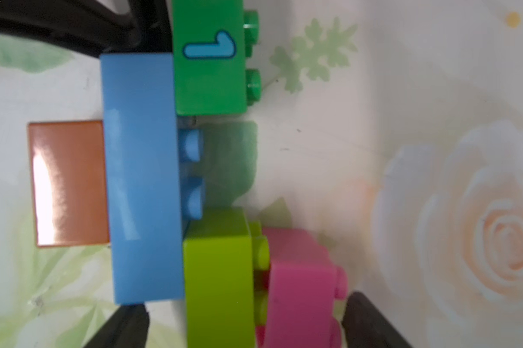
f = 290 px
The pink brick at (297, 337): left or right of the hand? Right.
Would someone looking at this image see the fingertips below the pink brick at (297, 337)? No.
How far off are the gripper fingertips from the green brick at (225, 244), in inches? 1.0in.
